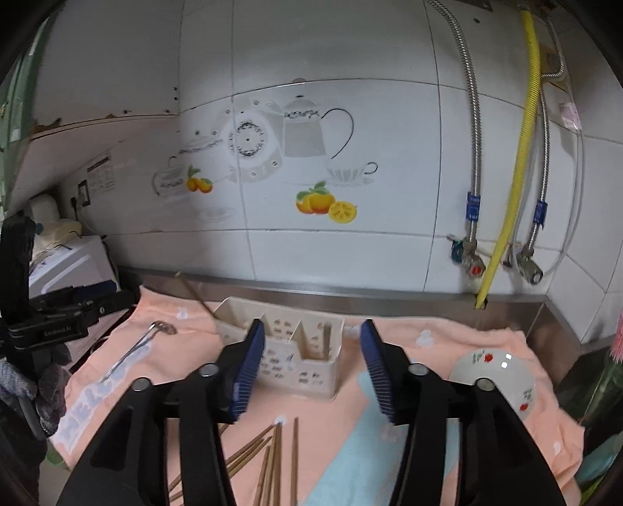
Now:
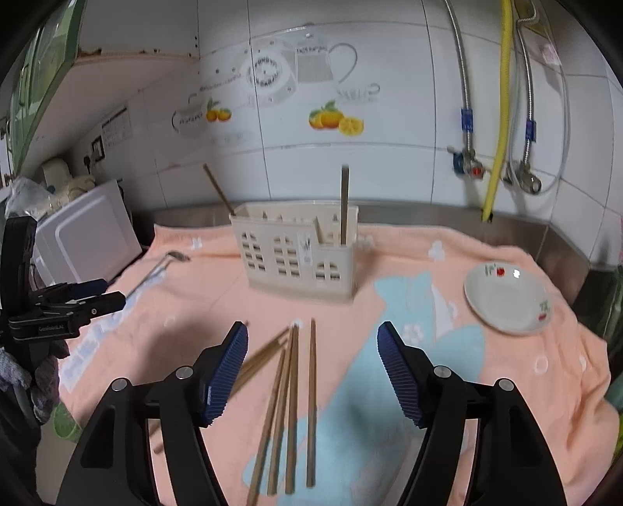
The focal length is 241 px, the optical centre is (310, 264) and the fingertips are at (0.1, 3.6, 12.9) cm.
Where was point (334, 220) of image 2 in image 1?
[319, 329]
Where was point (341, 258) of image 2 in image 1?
[324, 370]
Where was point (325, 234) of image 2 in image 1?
[310, 338]
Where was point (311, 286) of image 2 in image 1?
[294, 386]
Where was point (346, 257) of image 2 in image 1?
[329, 369]
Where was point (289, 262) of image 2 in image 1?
[272, 367]
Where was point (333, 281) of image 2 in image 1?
[315, 385]
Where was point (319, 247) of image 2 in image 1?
[301, 361]
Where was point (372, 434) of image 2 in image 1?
out of view
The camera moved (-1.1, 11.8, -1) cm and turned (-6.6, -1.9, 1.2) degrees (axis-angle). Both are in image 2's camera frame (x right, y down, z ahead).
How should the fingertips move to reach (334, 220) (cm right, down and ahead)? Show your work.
Match in image 1: (319, 329)
Lens distortion: small
Without the rotation = (319, 329) rotated by (6.6, 1.9, -1.2) degrees = (328, 300)
Shift in y = 300 − 220 = 80 px
Pixels from centre = 300 − 264 = 36 px
Depth = (focal length × move down − pixels from centre × move ahead) / shift = (241 × 11.8 − 36 × (-1)) / 80 = (2843.8 − (-36)) / 80 = 2879.8 / 80 = 36.0 cm
Right of the camera = (x − centre x) × depth / focal length = (334 − 310) × 36.0 / 241 = 3.6 cm
Down from the camera = (y − centre y) × depth / focal length = (220 − 264) × 36.0 / 241 = -6.6 cm
From the fingertips = (right, down, depth) − fingertips = (3.6, -6.6, 36.0) − (0.1, 3.6, 12.9) = (3.5, -10.2, 23.1) cm
Between the fingers? no
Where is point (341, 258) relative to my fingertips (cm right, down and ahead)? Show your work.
Match in image 1: (324, 370)
Lens distortion: too large to triangulate
Depth by eye ≈ 33.1 cm
Right of the camera = (x − centre x) × depth / focal length = (341 − 310) × 33.1 / 241 = 4.3 cm
Down from the camera = (y − centre y) × depth / focal length = (258 − 264) × 33.1 / 241 = -0.8 cm
From the fingertips = (right, down, depth) − fingertips = (4.3, -0.8, 33.1) − (0.1, 3.6, 12.9) = (4.2, -4.4, 20.2) cm
Between the fingers? no
